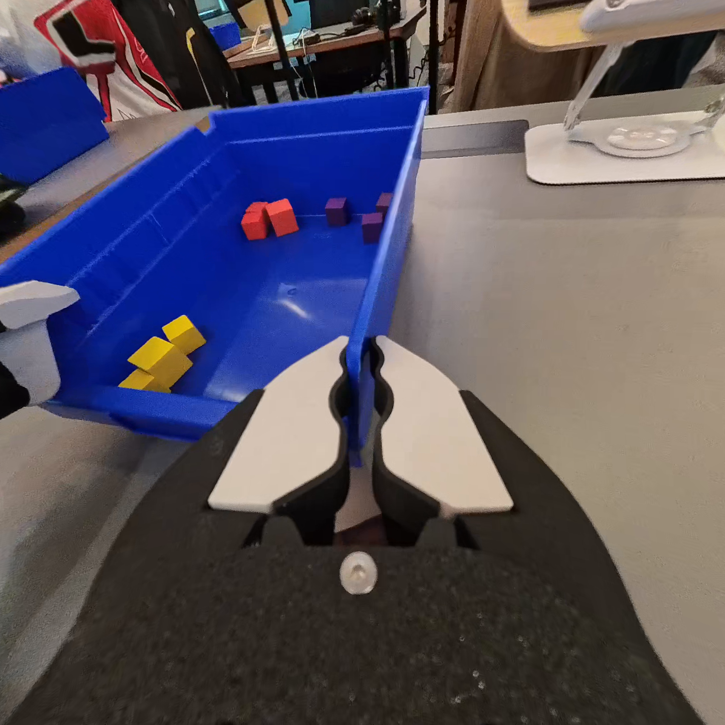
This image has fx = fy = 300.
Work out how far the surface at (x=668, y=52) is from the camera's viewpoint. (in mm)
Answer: 1087 mm
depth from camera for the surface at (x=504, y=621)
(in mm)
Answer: 44 mm
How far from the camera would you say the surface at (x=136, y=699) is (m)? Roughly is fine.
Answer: 0.04 m
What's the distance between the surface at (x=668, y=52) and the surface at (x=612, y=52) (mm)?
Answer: 1483 mm
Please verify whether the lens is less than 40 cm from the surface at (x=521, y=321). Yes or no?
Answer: yes
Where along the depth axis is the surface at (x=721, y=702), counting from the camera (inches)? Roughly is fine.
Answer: 4 in
